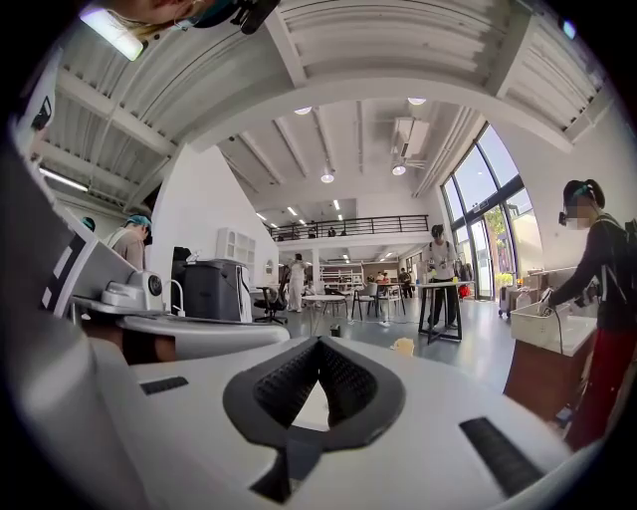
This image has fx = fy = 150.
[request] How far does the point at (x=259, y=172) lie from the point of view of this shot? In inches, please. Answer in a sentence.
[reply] The estimated depth of the point at (x=259, y=172) from the camera is 251 in.
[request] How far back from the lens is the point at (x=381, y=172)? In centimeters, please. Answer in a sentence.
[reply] The camera is separated from the point at (x=381, y=172) by 629 cm.
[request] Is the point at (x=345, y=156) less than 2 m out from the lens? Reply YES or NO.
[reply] NO
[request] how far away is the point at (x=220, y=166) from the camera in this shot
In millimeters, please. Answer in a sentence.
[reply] The distance between the lens and the point at (x=220, y=166) is 2635 mm.
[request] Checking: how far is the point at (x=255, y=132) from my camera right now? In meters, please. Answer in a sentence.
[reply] The estimated depth of the point at (x=255, y=132) from the camera is 4.38 m.
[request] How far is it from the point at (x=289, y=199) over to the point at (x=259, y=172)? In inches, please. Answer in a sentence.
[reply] distance from the point at (x=289, y=199) to the point at (x=259, y=172) is roughly 78 in
